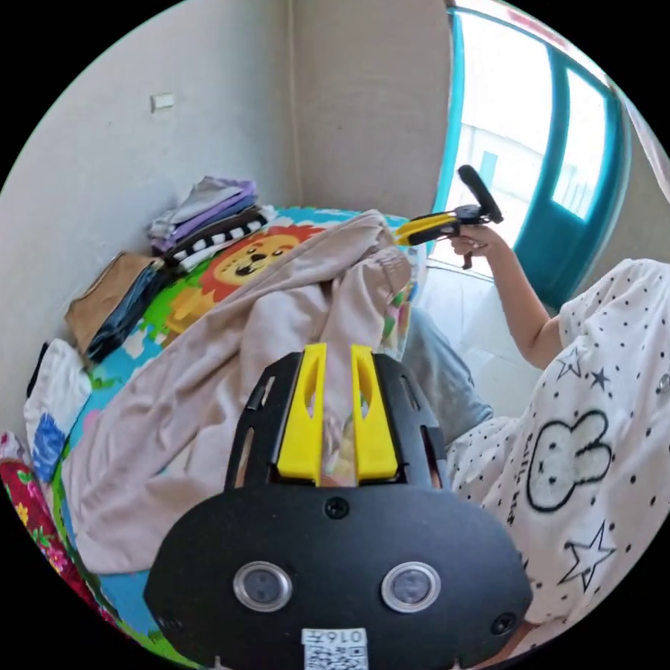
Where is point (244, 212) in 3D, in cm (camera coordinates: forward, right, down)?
(59.1, -30.3, -40.8)

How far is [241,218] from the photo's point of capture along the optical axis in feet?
1.941

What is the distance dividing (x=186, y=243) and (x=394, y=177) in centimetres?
126.0

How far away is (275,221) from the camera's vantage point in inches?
26.64

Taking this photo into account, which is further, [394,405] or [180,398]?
[180,398]

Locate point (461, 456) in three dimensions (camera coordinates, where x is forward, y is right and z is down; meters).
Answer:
(0.299, 0.230, 0.220)

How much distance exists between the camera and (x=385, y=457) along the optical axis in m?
0.061

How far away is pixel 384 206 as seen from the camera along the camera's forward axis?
4.204 feet

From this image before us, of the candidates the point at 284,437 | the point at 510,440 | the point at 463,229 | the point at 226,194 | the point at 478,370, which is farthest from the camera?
the point at 478,370

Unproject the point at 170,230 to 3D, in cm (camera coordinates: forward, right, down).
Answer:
(44.3, -46.8, -29.9)

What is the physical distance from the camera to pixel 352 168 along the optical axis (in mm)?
1145

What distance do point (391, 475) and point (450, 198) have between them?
1.702 m

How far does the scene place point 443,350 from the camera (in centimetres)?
44.7

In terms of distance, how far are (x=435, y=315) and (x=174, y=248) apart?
4.427ft

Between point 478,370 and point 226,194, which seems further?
point 478,370

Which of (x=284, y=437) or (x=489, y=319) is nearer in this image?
(x=284, y=437)

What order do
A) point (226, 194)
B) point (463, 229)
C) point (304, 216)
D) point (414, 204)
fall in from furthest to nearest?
point (414, 204), point (304, 216), point (226, 194), point (463, 229)

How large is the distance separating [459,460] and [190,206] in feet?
3.114

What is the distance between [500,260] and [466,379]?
270 millimetres

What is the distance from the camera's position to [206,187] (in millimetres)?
563

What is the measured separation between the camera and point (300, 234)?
581mm

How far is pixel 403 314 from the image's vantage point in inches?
16.52
